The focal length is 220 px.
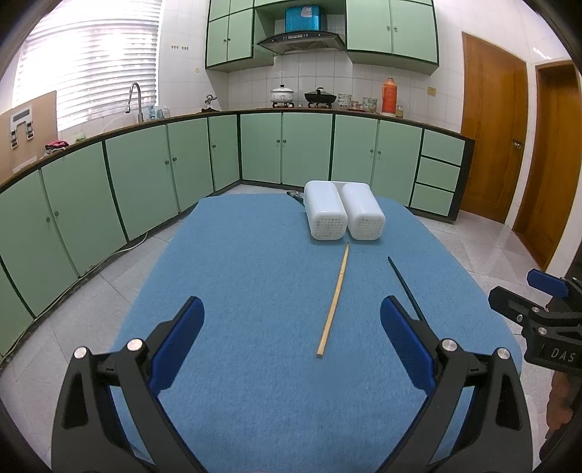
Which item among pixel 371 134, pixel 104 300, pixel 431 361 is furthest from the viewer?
pixel 371 134

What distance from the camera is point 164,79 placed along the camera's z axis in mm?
1433

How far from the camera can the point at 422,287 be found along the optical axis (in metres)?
0.302

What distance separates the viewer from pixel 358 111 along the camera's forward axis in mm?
1491

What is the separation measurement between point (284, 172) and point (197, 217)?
1.645 meters

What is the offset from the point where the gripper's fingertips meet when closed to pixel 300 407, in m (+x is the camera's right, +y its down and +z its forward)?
(0.007, 0.123, 0.035)

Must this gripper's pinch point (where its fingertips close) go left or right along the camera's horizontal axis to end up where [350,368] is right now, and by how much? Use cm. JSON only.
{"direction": "right", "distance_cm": 6.1}

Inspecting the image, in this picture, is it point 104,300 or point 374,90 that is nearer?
point 104,300

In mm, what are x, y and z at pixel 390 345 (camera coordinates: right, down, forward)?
(114, 124, 221)

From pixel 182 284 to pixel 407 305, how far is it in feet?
1.071

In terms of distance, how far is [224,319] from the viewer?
0.834ft

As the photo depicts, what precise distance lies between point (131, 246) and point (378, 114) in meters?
2.052

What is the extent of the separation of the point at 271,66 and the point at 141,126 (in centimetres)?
172.1

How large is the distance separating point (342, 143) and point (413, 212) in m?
0.835

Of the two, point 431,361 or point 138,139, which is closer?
point 431,361

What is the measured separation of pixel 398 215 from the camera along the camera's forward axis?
1.702 feet

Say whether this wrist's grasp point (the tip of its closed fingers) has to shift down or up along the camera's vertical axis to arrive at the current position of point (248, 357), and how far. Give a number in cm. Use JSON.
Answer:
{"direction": "down", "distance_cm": 9.2}

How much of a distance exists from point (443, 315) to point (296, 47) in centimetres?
244.3

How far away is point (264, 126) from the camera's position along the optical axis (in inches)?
73.03

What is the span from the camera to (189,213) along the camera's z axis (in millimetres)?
1628

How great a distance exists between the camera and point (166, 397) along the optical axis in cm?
15.7

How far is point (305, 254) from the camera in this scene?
0.374 metres

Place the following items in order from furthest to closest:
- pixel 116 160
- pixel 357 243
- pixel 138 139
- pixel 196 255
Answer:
pixel 138 139, pixel 116 160, pixel 357 243, pixel 196 255

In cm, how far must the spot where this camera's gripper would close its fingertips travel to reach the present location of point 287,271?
20.6

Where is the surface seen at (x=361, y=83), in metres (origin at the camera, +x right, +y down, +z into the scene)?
(0.686, -1.543, 1.755)

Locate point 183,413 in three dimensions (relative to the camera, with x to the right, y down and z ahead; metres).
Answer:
(-0.106, 0.169, 0.146)

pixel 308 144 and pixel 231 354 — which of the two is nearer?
pixel 231 354
